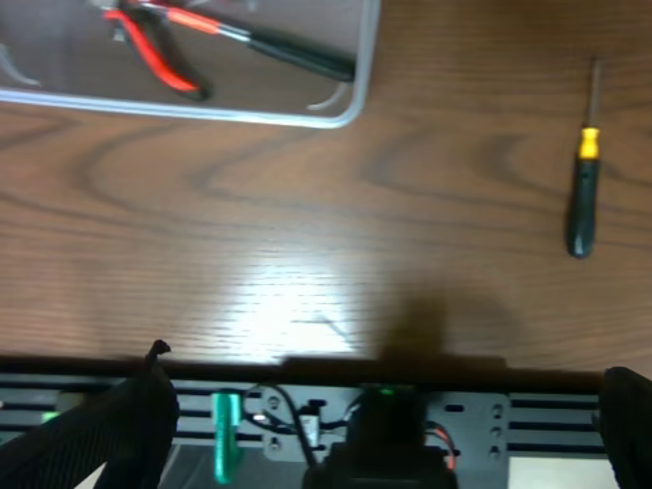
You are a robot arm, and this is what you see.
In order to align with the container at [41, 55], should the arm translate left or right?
Left
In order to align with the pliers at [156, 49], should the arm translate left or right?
Left
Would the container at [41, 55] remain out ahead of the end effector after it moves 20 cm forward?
Yes
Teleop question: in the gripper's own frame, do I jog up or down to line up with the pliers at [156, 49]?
Up
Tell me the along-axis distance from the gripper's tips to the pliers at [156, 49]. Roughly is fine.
12 in
